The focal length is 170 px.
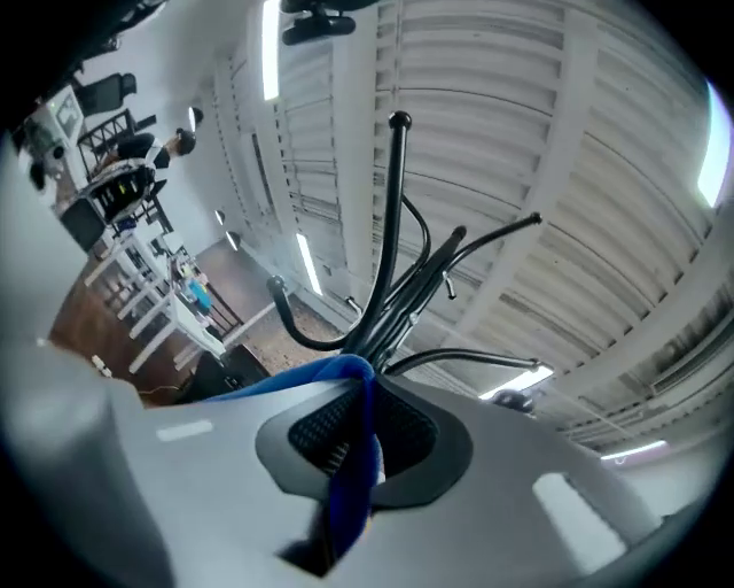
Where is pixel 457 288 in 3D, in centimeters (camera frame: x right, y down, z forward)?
(101.7, -2.4, 187.9)

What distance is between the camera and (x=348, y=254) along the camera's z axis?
2.20 m

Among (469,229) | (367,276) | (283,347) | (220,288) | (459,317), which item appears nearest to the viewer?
(469,229)

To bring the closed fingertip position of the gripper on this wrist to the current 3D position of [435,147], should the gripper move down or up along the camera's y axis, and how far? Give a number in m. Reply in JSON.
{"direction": "up", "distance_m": 1.251}

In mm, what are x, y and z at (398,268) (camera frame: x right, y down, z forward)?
(391, -305, 2277)

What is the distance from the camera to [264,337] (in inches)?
131.20

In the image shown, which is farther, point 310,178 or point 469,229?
point 310,178

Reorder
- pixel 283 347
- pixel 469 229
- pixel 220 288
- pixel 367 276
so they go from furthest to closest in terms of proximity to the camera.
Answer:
1. pixel 220 288
2. pixel 283 347
3. pixel 367 276
4. pixel 469 229

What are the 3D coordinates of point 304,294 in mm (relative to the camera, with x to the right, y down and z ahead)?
(-1601, 90, 4111)

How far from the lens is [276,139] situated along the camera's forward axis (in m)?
2.05

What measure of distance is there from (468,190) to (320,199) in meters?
2.02

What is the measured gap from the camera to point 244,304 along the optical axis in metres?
3.82

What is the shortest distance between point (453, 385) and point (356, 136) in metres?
3.44

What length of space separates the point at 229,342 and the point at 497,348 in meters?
4.92

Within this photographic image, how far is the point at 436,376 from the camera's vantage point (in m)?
2.54

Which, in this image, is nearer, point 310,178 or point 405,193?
point 405,193

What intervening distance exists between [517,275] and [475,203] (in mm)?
766

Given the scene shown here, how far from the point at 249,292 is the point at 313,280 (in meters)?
2.63

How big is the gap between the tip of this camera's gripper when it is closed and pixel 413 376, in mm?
3169

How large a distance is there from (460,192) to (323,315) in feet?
10.95

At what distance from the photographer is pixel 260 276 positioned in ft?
14.83

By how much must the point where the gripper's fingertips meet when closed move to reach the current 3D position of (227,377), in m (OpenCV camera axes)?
(-0.769, 0.420, 0.624)

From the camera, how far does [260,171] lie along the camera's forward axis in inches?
93.23

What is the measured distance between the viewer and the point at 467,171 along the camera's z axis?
44.22 inches

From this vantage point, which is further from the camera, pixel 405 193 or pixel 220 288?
pixel 220 288

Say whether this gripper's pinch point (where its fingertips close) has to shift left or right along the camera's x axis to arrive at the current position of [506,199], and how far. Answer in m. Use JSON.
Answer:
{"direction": "right", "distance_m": 1.086}

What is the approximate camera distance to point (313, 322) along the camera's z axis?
3637 millimetres
